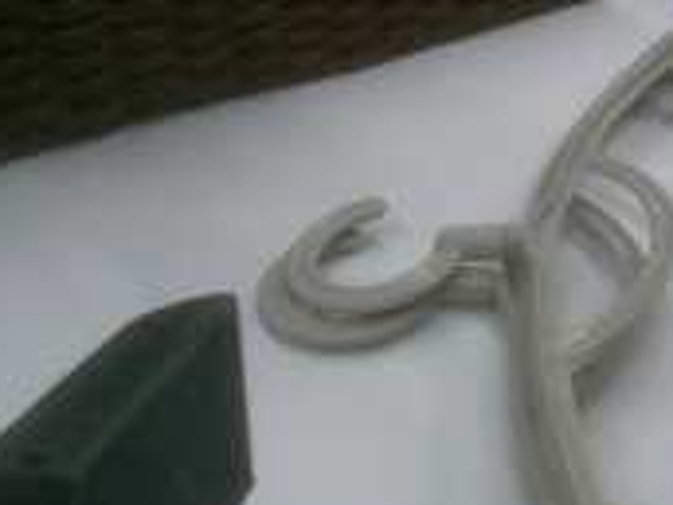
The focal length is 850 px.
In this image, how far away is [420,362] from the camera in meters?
0.273

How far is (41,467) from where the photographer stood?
69 mm

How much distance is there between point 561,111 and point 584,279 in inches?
5.16

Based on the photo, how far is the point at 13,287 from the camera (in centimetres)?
32.3

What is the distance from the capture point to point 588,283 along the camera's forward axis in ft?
0.968

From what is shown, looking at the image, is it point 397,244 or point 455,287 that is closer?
point 455,287

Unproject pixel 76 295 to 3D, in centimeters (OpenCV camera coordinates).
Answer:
(-8.8, 1.5, 31.7)

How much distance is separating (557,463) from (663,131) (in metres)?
0.221

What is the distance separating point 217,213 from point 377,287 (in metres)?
0.094

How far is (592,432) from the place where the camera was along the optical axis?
241mm

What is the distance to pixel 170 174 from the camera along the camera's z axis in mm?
378

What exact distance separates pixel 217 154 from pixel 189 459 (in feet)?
1.016

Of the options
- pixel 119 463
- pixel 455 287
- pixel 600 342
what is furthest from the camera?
pixel 455 287

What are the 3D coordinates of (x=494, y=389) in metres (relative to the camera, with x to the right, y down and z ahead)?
(0.049, 0.042, 0.259)

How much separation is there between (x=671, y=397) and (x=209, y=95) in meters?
0.263

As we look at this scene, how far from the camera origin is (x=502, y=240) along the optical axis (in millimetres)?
279

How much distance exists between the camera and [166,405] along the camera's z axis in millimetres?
82

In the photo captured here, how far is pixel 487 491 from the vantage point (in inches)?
9.01

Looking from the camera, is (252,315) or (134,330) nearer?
(134,330)

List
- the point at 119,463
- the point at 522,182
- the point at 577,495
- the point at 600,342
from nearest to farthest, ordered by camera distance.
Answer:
the point at 119,463
the point at 577,495
the point at 600,342
the point at 522,182

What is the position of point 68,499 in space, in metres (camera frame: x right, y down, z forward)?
(-0.020, 0.019, 0.068)

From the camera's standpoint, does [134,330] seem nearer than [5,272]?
Yes

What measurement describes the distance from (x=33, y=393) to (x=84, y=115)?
0.515 ft
